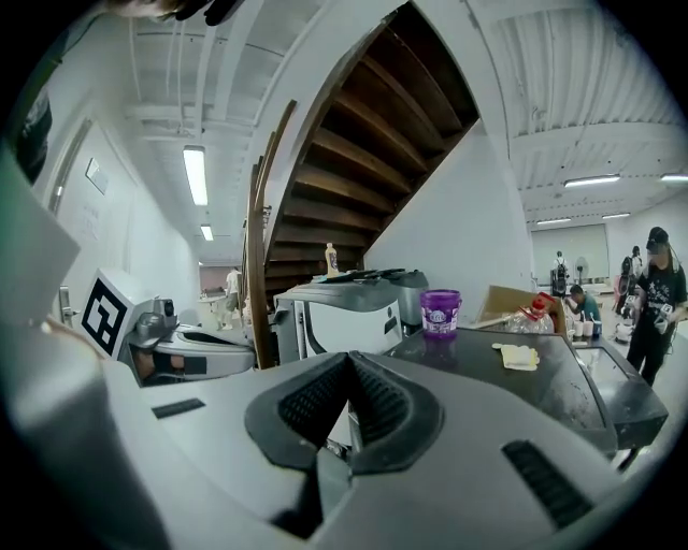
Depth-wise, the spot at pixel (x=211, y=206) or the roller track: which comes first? not in view
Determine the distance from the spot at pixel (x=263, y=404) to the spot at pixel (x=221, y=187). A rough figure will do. about 3.1m
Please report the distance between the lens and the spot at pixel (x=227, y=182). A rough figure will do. about 1.9m
